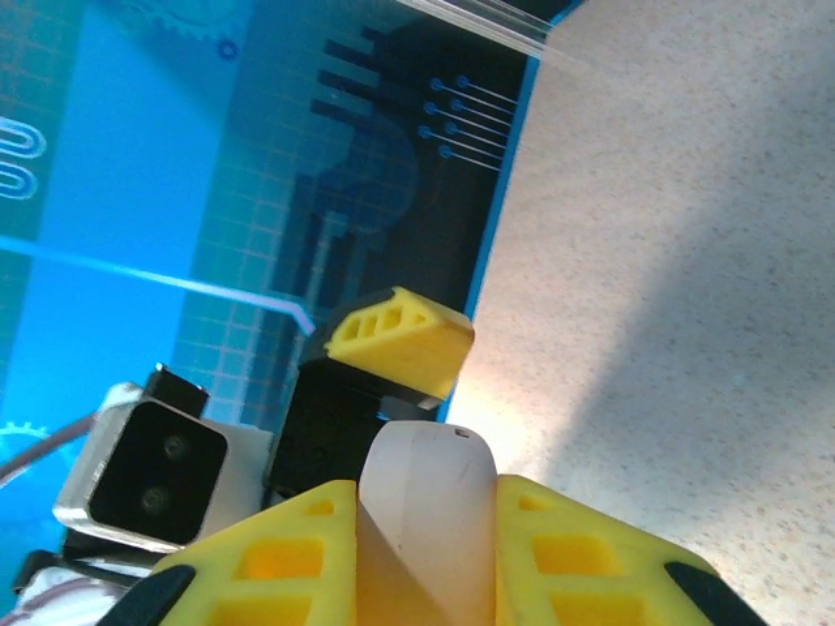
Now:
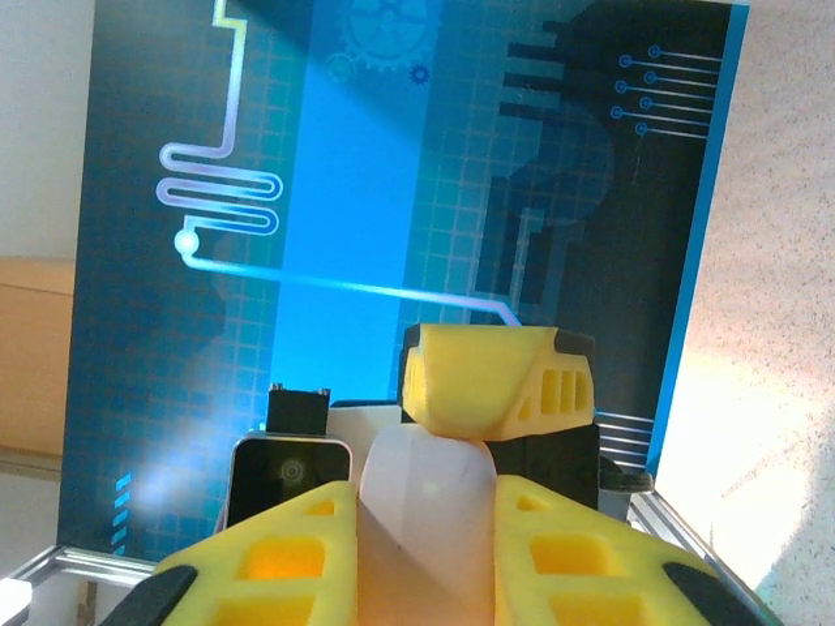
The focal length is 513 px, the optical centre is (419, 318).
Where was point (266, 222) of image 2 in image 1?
[18, 183]
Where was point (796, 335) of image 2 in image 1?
[542, 361]
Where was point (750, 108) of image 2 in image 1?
[532, 152]
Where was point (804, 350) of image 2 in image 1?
[546, 374]
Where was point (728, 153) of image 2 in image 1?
[513, 188]
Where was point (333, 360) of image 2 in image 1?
[97, 353]
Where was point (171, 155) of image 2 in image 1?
out of view
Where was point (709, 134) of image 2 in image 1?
[501, 168]
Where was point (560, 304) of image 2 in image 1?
hidden
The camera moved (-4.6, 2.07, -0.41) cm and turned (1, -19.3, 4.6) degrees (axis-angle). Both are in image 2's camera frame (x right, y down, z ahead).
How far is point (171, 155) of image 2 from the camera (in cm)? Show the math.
Same point in image 1: out of view, so can't triangulate
Estimated depth ≈ 79.5 cm
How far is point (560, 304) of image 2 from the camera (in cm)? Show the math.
Same point in image 1: hidden, so can't triangulate
Estimated depth ≈ 77.6 cm
